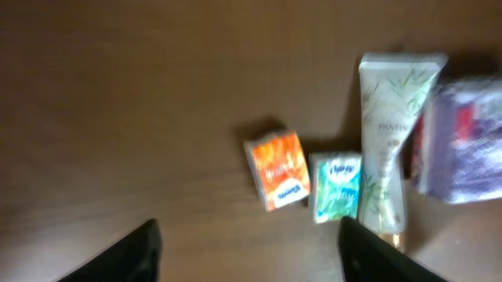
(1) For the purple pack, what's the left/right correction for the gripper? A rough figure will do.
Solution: 205 millimetres right
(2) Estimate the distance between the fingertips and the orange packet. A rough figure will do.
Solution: Roughly 165 millimetres
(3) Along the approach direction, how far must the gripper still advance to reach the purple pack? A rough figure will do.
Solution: Roughly 152 millimetres
